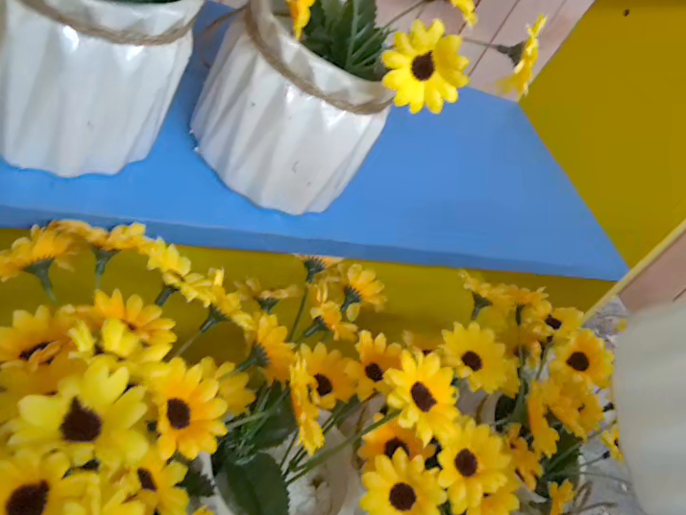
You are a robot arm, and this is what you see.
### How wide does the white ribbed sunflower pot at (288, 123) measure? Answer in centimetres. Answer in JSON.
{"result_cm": 8.4}

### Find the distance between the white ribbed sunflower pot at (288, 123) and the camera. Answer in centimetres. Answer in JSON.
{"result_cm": 29.8}

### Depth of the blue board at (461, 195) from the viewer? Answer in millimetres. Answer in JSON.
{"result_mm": 446}

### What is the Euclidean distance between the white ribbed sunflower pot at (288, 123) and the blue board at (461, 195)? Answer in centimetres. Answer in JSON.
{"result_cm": 17.6}

